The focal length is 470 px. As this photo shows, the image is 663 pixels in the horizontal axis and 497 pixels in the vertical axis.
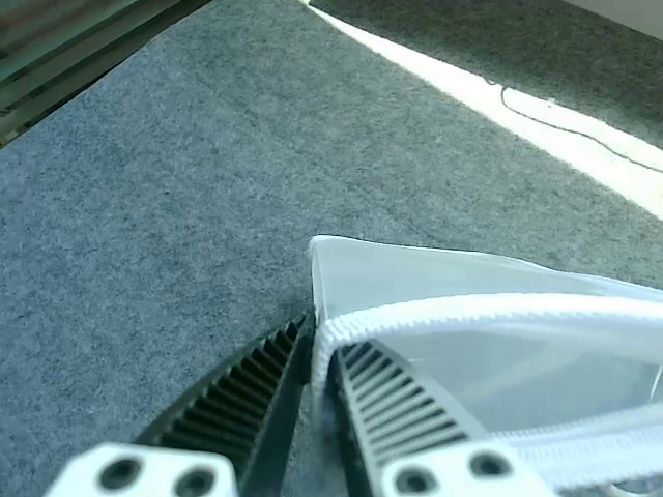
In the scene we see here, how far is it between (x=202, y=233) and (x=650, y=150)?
1.171 ft

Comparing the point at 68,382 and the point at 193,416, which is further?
the point at 68,382

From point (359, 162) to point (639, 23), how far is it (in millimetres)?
297

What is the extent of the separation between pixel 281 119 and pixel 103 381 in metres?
0.250

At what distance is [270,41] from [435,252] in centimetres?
27.7

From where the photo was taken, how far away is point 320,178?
379 mm

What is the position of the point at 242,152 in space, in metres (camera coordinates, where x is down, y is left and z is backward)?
(-0.082, 0.075, -0.397)

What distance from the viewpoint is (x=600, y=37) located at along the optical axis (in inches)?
17.03

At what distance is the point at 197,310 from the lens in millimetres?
333

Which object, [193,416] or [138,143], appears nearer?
[193,416]

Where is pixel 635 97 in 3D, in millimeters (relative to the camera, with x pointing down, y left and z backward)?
(-128, -257, -396)

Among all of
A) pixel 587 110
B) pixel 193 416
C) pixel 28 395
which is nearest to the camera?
pixel 193 416

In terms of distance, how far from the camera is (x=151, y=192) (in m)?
0.384

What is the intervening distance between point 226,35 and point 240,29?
0.053ft

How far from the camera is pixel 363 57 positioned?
44.2 cm

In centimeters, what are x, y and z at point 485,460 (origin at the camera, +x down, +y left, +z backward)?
(3.4, -2.5, -7.5)

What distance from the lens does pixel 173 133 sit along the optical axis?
1.354ft

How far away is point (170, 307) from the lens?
0.335 metres

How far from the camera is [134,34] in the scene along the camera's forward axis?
0.476m

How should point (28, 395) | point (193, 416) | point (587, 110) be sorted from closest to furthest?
point (193, 416) → point (28, 395) → point (587, 110)

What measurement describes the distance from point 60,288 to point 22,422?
0.095m

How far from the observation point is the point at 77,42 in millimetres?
445

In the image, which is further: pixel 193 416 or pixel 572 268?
pixel 572 268
